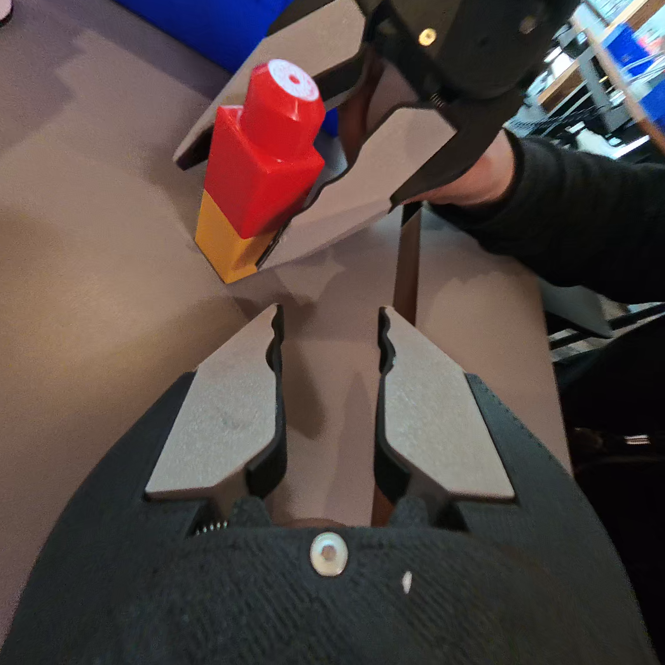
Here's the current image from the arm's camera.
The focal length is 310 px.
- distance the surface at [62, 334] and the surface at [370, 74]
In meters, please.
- I'd say 0.187 m.
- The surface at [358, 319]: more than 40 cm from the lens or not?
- no
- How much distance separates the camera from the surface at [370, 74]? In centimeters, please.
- Its depth is about 15.8 cm.
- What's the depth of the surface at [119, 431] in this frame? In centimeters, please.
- Maybe 12.7 cm.
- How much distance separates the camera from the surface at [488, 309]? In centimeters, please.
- Looks like 27.6 cm.
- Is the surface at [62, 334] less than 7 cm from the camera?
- no
